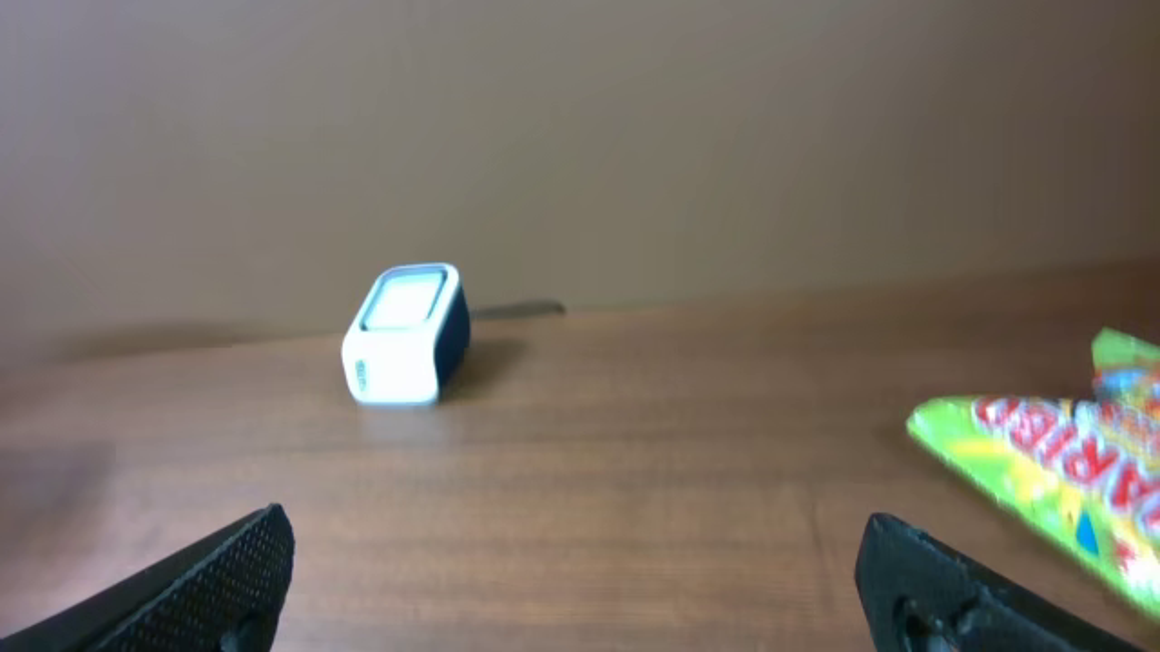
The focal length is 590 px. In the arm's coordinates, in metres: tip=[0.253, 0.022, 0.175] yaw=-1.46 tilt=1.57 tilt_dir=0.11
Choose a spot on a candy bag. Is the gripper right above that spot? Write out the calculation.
Candy bag: at (1061, 455)
Where the gripper would land: below the picture
Gap right in the picture ≈ 0.227 m
Gap up in the picture ≈ 0.171 m
Picture right, in the arm's axes = (cos(yaw), sin(yaw)) = (cos(-1.46), sin(-1.46)) = (0.111, -0.994)
Picture up, in the arm's axes = (-sin(yaw), cos(yaw)) = (0.994, 0.111)
Move = gap right * picture right + gap up * picture up = 0.227 * (0.111, -0.994) + 0.171 * (0.994, 0.111) = (0.195, -0.207) m
New position = tip + move = (0.253, 0.022) + (0.195, -0.207) = (0.448, -0.185) m
Length of the move = sqrt(0.195^2 + (-0.207)^2) = 0.284 m
Lined up (within 0.02 m)? 0.284 >= 0.02, so no
